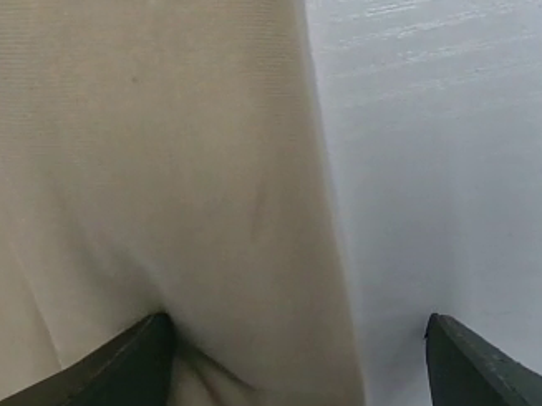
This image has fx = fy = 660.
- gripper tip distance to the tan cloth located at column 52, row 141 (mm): 69
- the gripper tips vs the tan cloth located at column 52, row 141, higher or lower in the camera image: lower
